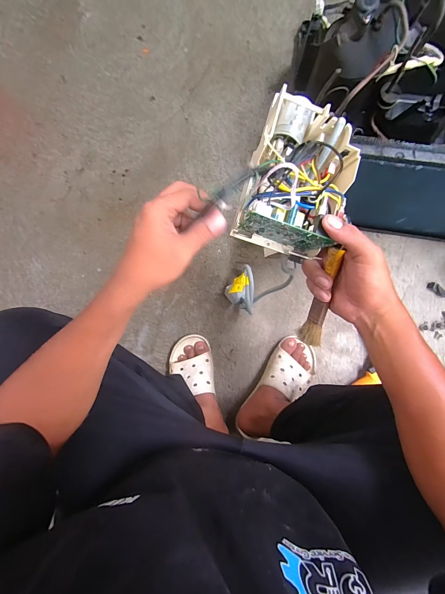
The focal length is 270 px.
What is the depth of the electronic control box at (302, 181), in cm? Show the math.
Edges: (329, 104), (274, 253)
Actual size ~ 19.7 cm
Apparent size = sqrt((329 - 274)**2 + (253 - 104)**2) = 159 px
Depth = focal length * actual size / apparent size = 270 * 19.7 / 159 = 33.5 cm
